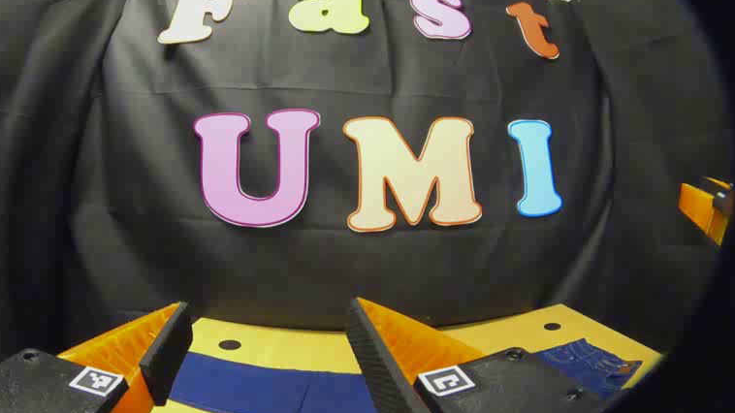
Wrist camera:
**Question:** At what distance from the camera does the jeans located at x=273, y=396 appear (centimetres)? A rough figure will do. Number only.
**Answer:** 42

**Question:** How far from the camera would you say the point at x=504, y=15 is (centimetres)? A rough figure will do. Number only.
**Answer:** 84

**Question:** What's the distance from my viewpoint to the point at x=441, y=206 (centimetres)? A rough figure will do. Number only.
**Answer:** 75

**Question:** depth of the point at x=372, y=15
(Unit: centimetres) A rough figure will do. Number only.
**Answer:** 76

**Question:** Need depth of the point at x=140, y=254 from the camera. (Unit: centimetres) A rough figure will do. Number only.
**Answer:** 68

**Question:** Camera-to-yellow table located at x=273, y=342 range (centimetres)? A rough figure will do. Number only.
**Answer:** 66

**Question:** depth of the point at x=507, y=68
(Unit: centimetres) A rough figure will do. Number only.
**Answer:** 81

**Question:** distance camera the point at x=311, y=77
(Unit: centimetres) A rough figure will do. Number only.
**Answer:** 71

